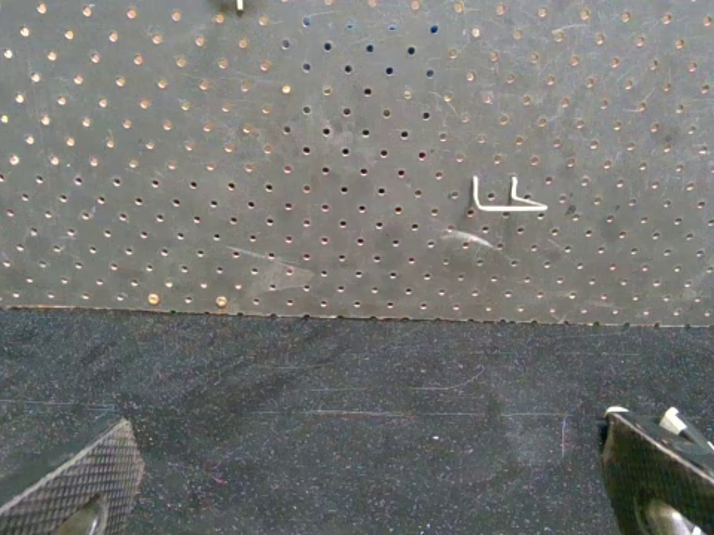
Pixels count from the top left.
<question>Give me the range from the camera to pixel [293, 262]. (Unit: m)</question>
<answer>0.36 m</answer>
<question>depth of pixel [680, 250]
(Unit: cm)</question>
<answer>36 cm</answer>
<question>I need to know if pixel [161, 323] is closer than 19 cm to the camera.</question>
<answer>no</answer>
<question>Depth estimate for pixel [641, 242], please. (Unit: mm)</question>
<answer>357 mm</answer>
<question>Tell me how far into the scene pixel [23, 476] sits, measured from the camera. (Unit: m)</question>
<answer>0.07 m</answer>
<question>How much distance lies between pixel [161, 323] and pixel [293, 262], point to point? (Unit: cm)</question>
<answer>11 cm</answer>
